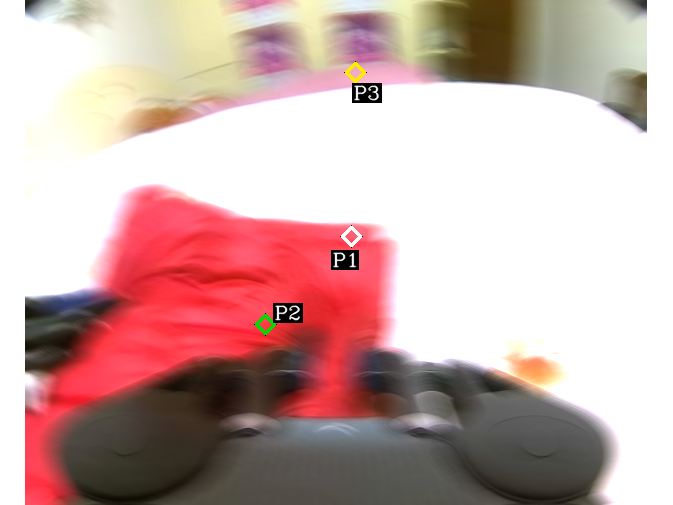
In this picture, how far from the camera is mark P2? ~143 millimetres
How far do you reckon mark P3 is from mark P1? ~1850 millimetres
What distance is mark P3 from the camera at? ~1548 millimetres
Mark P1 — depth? ~179 millimetres
